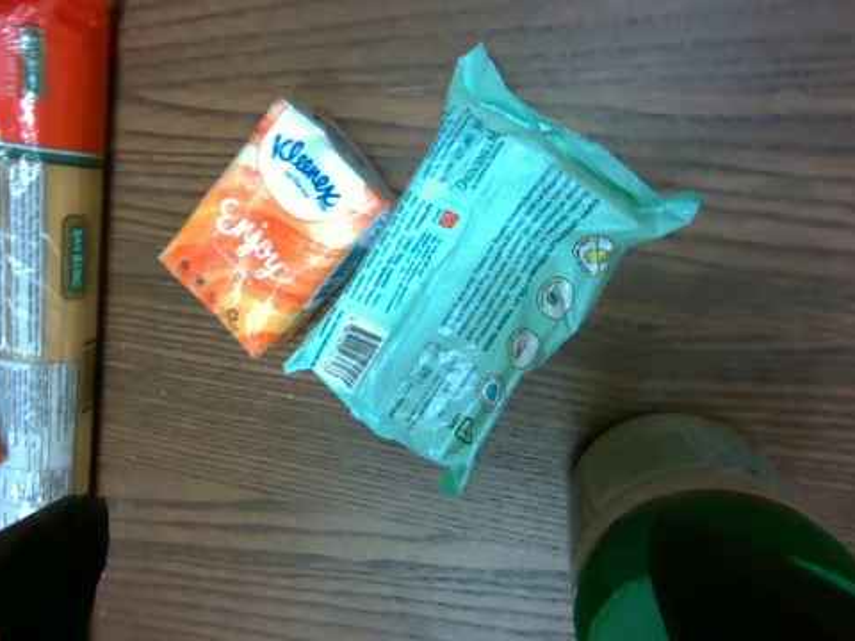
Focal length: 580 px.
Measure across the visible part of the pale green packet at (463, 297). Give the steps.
Real size ~ 11.8 cm
Edge pixels: (372, 427), (578, 135)
Apparent size = sqrt((578 - 372)**2 + (427 - 135)**2) = 357 px
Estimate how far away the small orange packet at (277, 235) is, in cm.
19.8
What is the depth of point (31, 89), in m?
0.204
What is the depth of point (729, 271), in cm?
18.0
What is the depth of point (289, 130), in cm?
18.4
